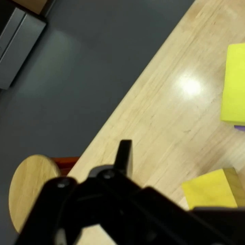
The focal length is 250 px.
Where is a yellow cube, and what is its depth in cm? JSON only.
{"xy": [209, 191], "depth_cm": 26.2}
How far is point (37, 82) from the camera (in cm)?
236.6
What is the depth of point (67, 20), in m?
2.267
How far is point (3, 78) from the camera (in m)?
2.393
